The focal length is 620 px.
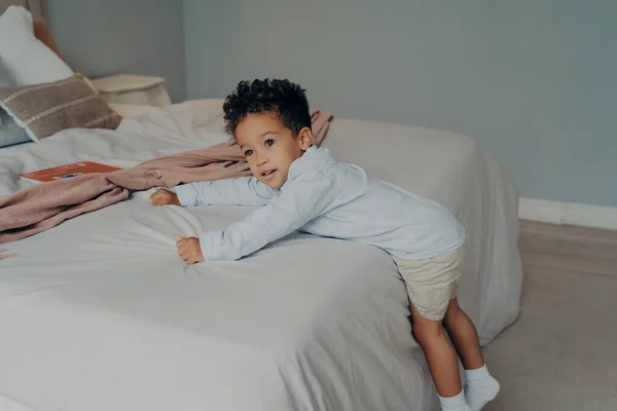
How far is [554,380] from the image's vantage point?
78.2 inches

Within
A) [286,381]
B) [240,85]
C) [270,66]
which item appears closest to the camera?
[286,381]

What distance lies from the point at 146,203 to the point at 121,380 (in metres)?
0.71

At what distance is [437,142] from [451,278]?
2.73 feet

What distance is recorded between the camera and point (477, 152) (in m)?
2.13

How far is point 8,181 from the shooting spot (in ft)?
5.42

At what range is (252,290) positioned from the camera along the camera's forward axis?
112cm

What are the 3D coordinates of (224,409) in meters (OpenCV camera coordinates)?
(-0.12, 0.29, 0.89)

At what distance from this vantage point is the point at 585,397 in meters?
1.90

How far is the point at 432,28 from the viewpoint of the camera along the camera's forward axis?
131 inches

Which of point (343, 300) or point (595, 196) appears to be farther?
point (595, 196)

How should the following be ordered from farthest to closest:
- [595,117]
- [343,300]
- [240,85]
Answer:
[595,117] → [240,85] → [343,300]

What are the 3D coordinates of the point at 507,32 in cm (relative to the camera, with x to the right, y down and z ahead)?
(101, -88, 317)

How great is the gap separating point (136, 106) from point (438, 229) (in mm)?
1819

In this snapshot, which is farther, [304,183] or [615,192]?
[615,192]

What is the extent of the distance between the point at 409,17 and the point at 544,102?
84cm

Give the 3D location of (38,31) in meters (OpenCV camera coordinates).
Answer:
(-1.18, -0.76, 2.72)

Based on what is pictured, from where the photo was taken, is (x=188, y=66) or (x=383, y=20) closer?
(x=383, y=20)

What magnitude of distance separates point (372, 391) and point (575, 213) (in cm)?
248

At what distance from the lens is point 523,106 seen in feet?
10.6

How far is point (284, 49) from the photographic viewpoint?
3.74 meters

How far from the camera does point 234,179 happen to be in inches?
65.2

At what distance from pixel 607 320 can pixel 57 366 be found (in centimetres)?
203
